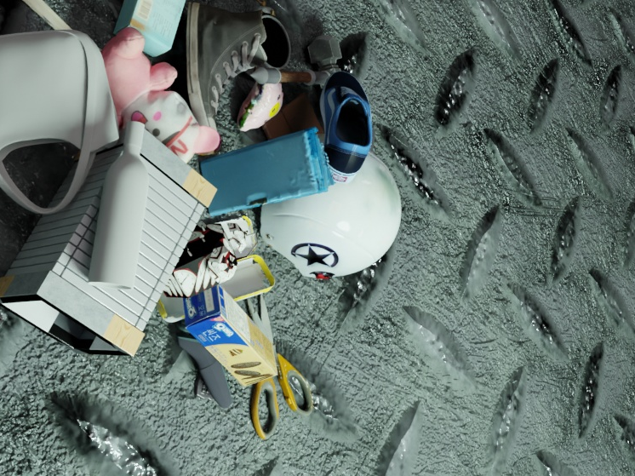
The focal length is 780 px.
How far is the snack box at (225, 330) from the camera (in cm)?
110.1
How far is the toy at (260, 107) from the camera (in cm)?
126.4
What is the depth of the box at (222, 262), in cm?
116.2
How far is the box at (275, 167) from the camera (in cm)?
113.0
